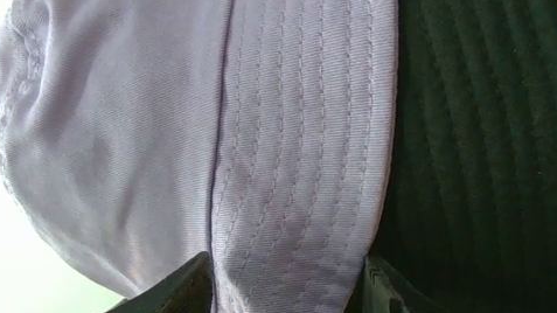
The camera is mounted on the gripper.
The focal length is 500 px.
<question>If this image loads line by line from the bottom up, which of the lavender hat or the black brim appears on screen first?
A. the black brim
B. the lavender hat</question>
<answer>A</answer>
<question>After a quarter turn to the right, which edge would the black brim be closer to, the top or bottom?
A. bottom
B. top</question>
<answer>A</answer>
<question>If the photo were rotated 90 degrees clockwise, which would be further right: the black brim or the lavender hat?
A. the black brim
B. the lavender hat</question>
<answer>B</answer>
<question>Should a gripper that must stay clear of the black brim avoid moving right from the lavender hat, as seen by the camera?
A. no
B. yes</question>
<answer>B</answer>
